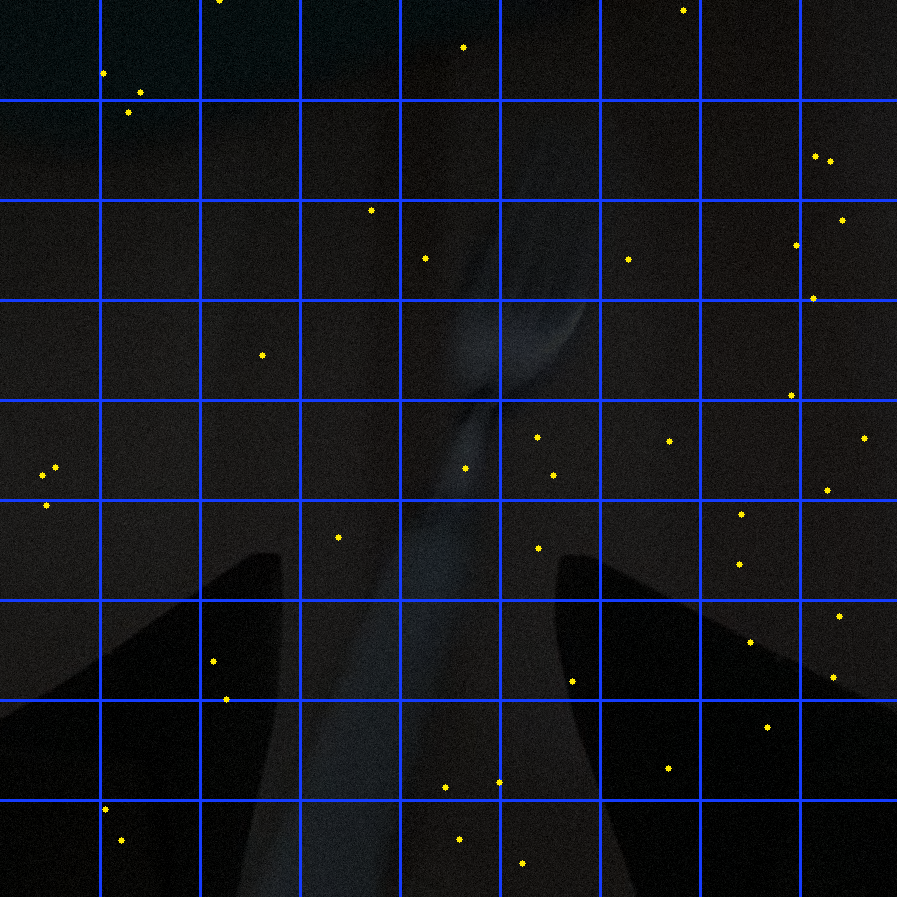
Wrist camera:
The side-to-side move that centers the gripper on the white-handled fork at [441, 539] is 0.007 m to the right.
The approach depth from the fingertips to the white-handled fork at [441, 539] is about 0.031 m.
